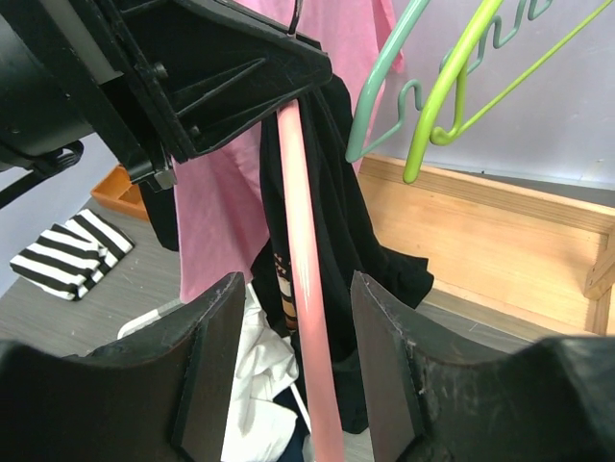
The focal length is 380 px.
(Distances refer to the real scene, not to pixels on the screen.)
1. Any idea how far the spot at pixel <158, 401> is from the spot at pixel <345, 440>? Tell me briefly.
Around 492 millimetres.
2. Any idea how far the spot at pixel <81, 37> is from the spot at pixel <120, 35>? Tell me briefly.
Around 14 millimetres.
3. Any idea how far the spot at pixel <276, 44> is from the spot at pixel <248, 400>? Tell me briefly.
Around 396 millimetres.
